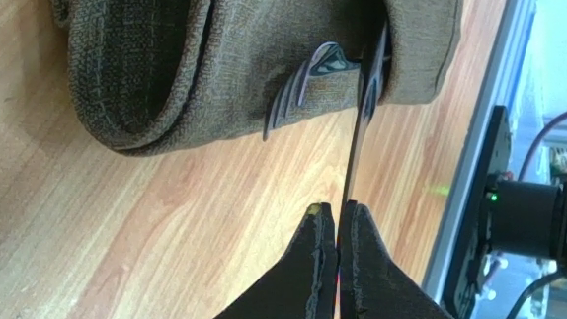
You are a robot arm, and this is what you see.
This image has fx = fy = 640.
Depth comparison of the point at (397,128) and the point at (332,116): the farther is the point at (397,128).
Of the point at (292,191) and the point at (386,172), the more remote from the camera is the point at (386,172).
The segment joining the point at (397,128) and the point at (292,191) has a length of 120 mm.
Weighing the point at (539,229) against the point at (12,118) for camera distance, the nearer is the point at (12,118).
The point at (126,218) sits 177 mm from the camera.
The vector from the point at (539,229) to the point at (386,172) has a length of 217 mm.
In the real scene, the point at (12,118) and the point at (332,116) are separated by 160 mm, point to point.
